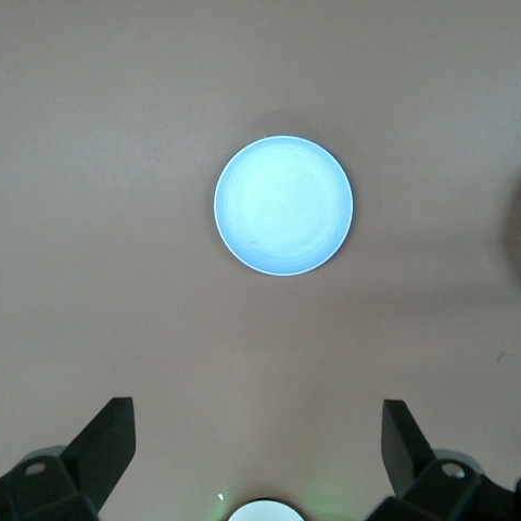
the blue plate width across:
0.202 m.
